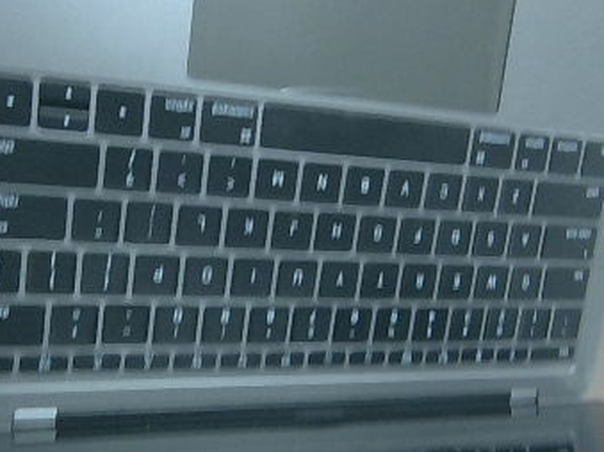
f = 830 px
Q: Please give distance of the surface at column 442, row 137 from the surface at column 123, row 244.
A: around 136 mm
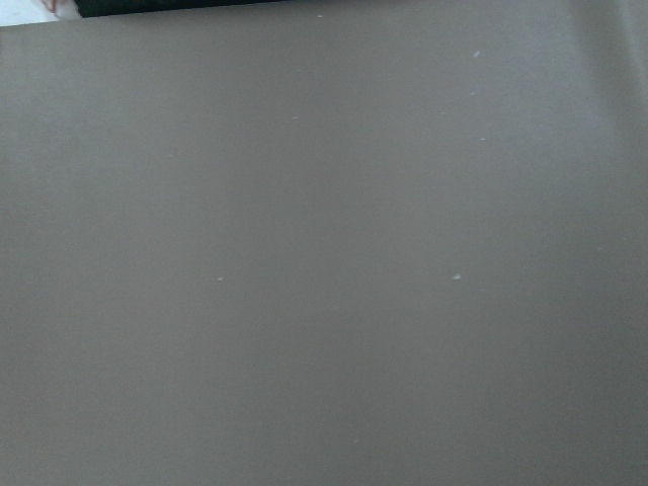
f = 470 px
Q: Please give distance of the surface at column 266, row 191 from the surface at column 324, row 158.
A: around 63 mm
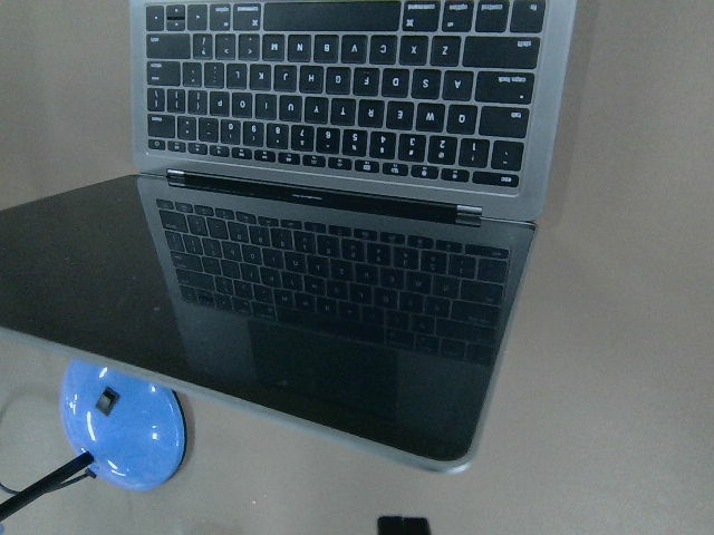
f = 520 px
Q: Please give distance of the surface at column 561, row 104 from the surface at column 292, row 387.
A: around 228 mm
